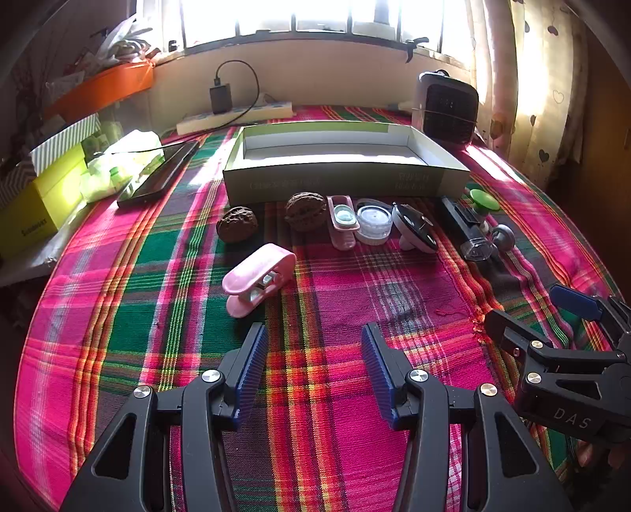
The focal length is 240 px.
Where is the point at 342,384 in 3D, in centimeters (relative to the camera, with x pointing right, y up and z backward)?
(1.3, -5.7, -10.7)

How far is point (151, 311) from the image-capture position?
0.433 ft

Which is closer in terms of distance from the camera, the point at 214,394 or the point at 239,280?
the point at 214,394

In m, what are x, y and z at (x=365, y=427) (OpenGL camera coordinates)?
(0.023, -0.073, -0.092)

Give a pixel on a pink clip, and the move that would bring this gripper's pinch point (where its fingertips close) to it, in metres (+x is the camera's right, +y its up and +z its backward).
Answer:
[258, 277], offset (-0.029, 0.030, 0.009)

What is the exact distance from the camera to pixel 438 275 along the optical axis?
154 mm

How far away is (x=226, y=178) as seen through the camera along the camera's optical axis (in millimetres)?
181

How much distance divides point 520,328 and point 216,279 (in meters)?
0.189

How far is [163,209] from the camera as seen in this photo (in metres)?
0.210

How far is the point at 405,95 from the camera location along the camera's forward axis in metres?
0.518

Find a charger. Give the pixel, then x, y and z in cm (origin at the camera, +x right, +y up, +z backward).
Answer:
(221, 99), at (-19.7, 35.3, -39.1)

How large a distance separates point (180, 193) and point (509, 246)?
0.327 m

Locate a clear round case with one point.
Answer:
(374, 220)

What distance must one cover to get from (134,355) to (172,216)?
0.461ft

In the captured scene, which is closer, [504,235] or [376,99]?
[504,235]

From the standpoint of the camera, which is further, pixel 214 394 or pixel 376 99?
pixel 376 99

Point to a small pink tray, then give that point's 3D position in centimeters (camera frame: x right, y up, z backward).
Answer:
(342, 222), at (1.8, 2.9, -15.4)

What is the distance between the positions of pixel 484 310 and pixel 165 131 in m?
0.660

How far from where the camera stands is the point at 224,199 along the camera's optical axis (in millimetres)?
214

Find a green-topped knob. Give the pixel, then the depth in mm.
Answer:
(483, 202), 171 mm

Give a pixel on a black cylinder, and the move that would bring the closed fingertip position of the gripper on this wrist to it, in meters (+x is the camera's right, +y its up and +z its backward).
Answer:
[467, 228], offset (0.120, 0.066, -0.031)

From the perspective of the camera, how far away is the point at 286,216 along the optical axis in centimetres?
17.2

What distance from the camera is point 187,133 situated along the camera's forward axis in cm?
40.8
